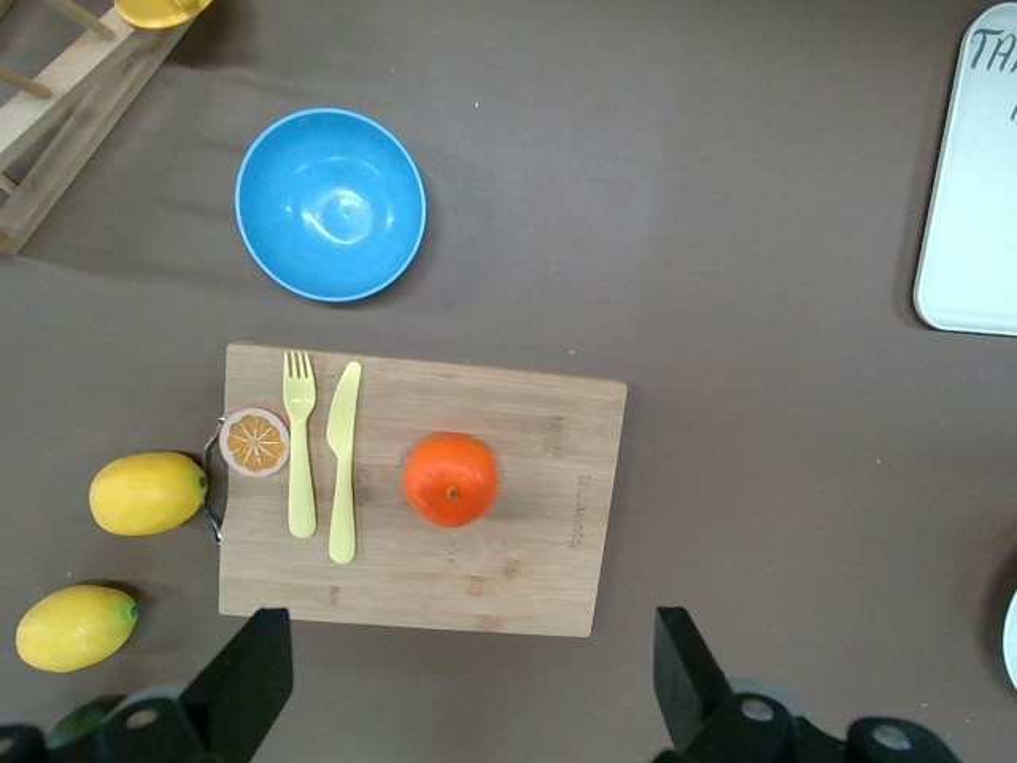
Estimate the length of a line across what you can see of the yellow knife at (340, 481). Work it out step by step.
Real span ≈ 16.8 cm
Edge pixels: (338, 561), (345, 368)
Apparent span = √((345 - 338)² + (561 - 368)²) = 193 px
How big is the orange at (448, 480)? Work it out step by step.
Real span ≈ 7.3 cm
Edge pixels: (404, 480), (498, 480)
Apparent span = 498 - 404 = 94 px
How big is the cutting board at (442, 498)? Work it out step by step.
Real span ≈ 32.4 cm
Edge pixels: (229, 478), (607, 515)
Apparent span = √((607 - 229)² + (515 - 478)²) = 380 px
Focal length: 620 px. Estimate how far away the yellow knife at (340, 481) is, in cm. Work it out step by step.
Distance from the camera = focal length × real span / apparent span = 620 × 16.8 / 193 = 54.0 cm
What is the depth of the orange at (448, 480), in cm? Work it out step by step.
Distance from the camera = focal length × real span / apparent span = 620 × 7.3 / 94 = 48.1 cm
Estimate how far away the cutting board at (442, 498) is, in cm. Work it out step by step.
Distance from the camera = focal length × real span / apparent span = 620 × 32.4 / 380 = 52.9 cm
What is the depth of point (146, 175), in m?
0.480
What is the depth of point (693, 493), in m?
0.563
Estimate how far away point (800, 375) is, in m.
0.551
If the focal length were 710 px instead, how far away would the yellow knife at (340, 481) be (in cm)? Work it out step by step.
Distance from the camera = focal length × real span / apparent span = 710 × 16.8 / 193 = 61.8 cm
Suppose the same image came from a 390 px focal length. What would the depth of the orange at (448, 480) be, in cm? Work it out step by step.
Distance from the camera = focal length × real span / apparent span = 390 × 7.3 / 94 = 30.3 cm
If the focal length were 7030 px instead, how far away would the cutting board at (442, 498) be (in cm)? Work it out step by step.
Distance from the camera = focal length × real span / apparent span = 7030 × 32.4 / 380 = 599.4 cm
